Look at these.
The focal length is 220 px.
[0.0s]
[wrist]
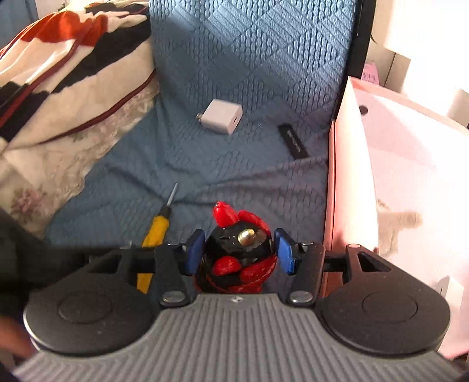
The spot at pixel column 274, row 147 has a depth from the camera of 33.3 cm.
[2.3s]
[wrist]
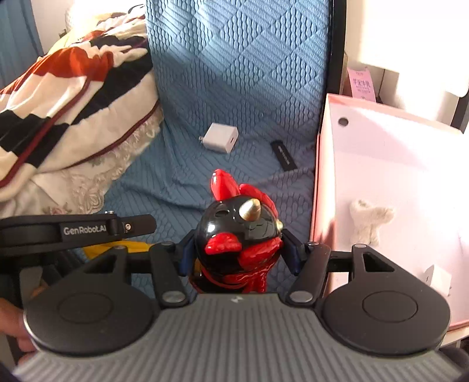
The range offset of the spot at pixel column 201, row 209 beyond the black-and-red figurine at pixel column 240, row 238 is 22.2 cm.
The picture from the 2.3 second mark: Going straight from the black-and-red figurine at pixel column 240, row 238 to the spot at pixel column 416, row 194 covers 37.4 cm.
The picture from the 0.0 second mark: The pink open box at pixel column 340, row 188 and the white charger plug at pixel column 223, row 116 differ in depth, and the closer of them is the pink open box.
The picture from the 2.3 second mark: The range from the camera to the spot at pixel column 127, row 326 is 4.1 cm.
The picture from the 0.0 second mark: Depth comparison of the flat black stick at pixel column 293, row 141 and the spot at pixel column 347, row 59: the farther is the flat black stick at pixel column 293, row 141.
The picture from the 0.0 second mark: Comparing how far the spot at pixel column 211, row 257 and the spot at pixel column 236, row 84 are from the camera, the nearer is the spot at pixel column 211, row 257.
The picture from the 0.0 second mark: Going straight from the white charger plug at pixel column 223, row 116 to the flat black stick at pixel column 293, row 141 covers 12.0 cm.
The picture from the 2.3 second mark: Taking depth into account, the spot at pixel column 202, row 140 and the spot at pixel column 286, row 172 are 17.9 cm apart.
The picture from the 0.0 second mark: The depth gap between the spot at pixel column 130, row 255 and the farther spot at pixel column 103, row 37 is 17.7 cm.
